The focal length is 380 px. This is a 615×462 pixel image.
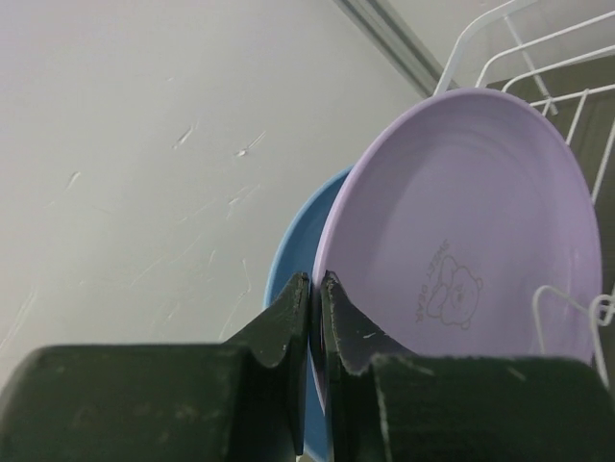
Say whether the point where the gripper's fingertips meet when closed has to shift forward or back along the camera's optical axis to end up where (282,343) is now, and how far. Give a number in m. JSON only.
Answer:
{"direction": "back", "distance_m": 0.070}

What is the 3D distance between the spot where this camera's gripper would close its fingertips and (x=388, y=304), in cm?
3.9

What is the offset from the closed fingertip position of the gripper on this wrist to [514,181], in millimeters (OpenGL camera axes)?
(105, 45, -47)

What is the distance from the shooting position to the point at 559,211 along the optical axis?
210 millimetres

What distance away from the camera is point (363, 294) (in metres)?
0.158

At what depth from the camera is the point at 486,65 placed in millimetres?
404

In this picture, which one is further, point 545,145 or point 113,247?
point 113,247

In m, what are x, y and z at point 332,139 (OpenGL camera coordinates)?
(0.023, 0.107, -0.437)

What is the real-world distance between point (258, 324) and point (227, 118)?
32.6 centimetres

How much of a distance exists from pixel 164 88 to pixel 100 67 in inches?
2.11

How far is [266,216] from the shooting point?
0.414 m

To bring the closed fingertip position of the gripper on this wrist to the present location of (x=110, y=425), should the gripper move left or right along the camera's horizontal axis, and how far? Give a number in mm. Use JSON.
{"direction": "left", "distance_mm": 18}

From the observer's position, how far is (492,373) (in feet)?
0.106

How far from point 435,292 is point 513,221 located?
2.49 inches

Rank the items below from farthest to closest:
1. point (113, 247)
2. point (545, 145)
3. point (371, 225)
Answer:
point (113, 247) > point (545, 145) > point (371, 225)

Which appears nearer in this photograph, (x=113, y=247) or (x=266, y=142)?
(x=113, y=247)

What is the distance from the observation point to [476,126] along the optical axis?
173mm

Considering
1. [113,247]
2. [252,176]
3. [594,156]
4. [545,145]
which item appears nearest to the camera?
[545,145]

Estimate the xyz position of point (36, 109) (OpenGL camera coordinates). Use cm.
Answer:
(-22.9, 10.1, -30.7)

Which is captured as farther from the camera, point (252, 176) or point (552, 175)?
point (252, 176)

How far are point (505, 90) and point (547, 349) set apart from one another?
0.312 m

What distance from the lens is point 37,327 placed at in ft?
1.084

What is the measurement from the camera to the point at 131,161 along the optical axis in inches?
13.59

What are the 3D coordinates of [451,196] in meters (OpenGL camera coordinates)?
(0.066, 0.016, -0.178)

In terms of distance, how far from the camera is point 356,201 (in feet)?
0.480

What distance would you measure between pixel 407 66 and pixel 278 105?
0.589 feet

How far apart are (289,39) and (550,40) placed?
257 millimetres
